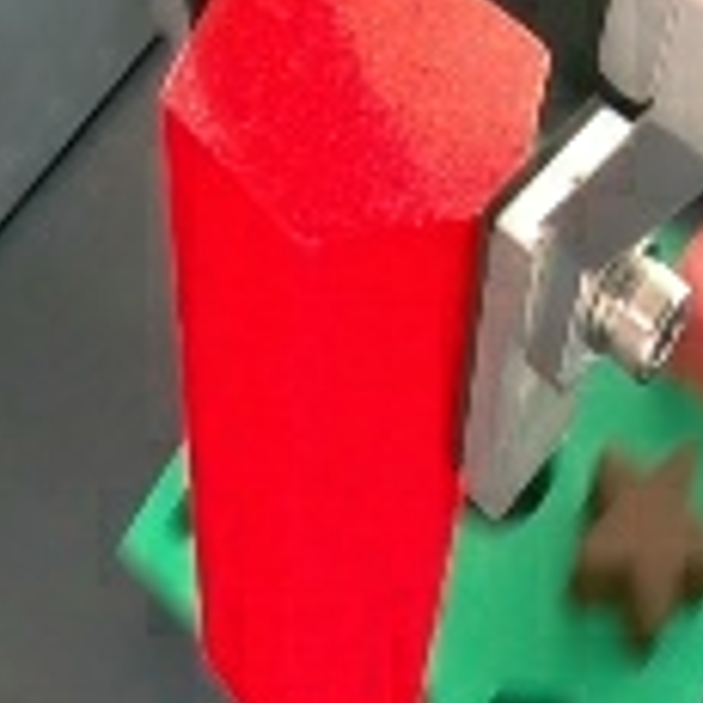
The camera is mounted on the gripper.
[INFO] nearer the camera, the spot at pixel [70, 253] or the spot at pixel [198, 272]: the spot at pixel [198, 272]
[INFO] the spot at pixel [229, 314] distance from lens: 13 cm
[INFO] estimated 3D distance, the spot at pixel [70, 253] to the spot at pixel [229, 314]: 43 cm
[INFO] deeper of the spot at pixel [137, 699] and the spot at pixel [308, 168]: the spot at pixel [137, 699]
